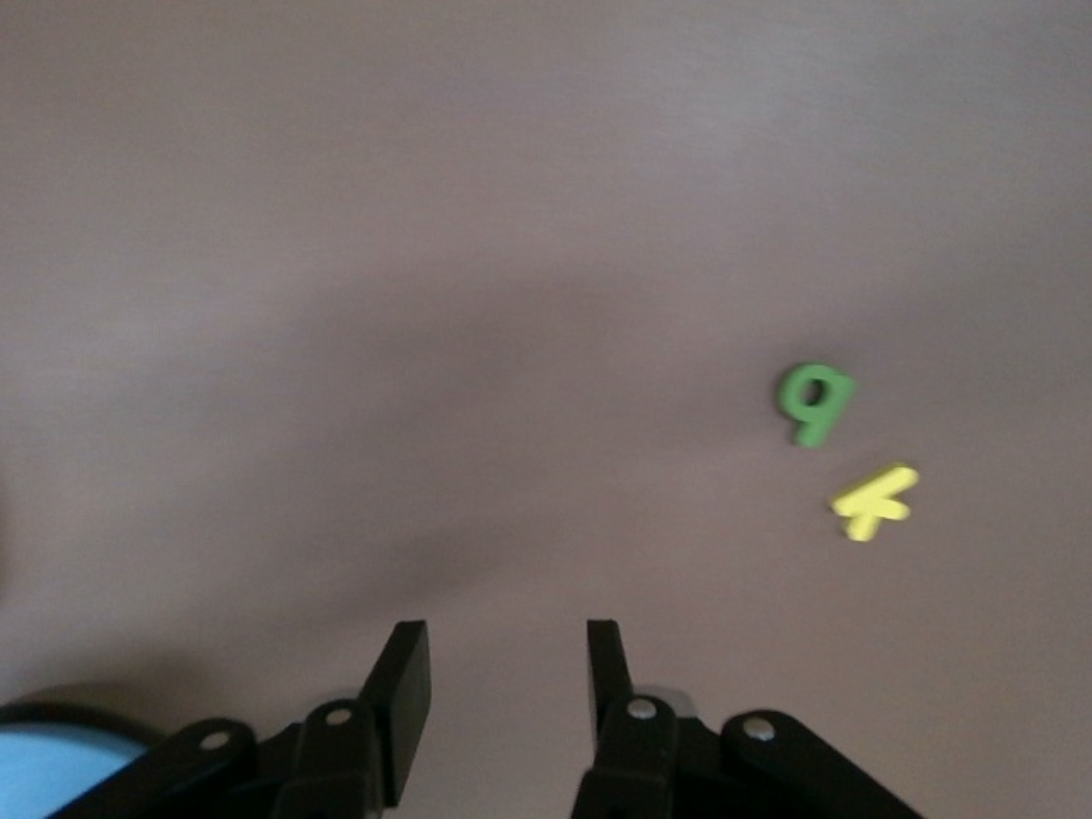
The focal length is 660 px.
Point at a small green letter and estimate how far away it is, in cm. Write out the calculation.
Location: (813, 396)
Endpoints: (781, 389), (837, 417)
Size in pixels = sqrt((837 - 781)**2 + (417 - 389)**2) = 63 px
Actual size ~ 2.6 cm
Distance = focal length * actual size / size in pixels = 660 * 2.6 / 63 = 27.2 cm
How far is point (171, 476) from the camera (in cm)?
28.9
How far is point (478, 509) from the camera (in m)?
0.290
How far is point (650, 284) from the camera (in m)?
0.262
